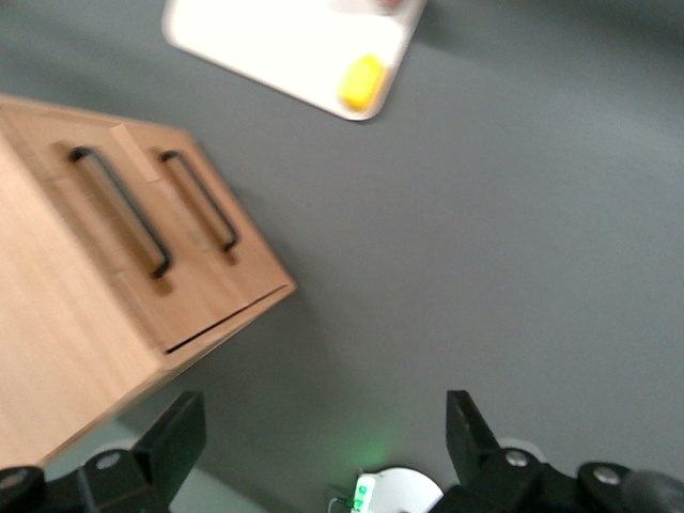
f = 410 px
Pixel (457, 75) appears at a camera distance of 60cm.
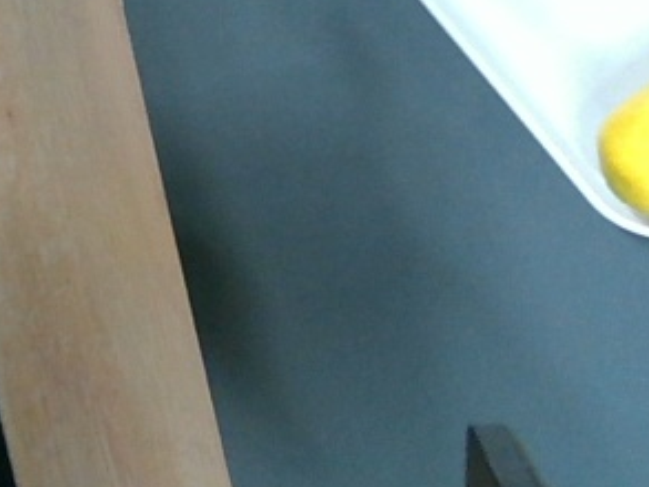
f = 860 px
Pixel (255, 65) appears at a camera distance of 40cm.
